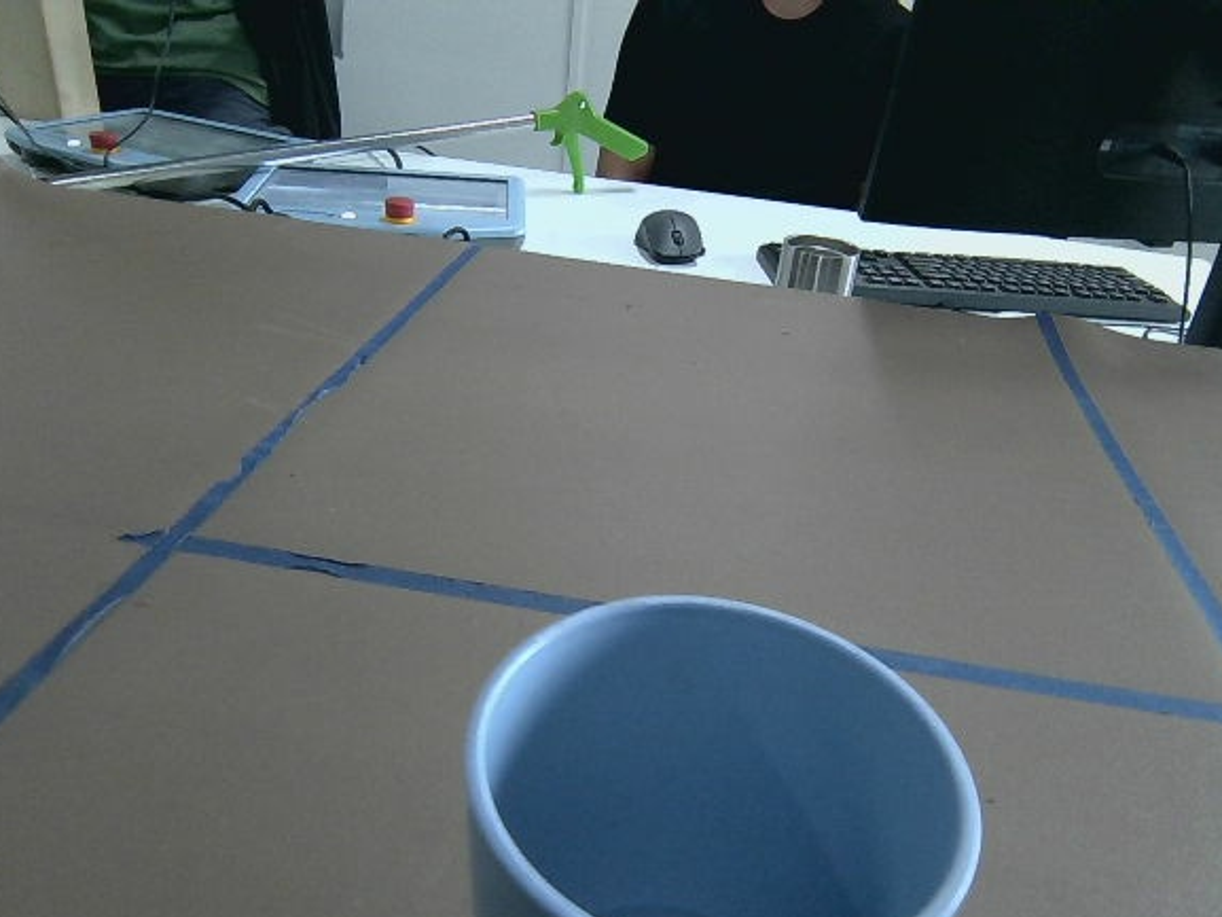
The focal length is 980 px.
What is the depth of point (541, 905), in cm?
12.4
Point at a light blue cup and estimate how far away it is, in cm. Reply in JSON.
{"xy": [725, 816], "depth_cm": 20.3}
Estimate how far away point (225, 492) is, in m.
0.397
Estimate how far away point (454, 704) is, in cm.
30.5
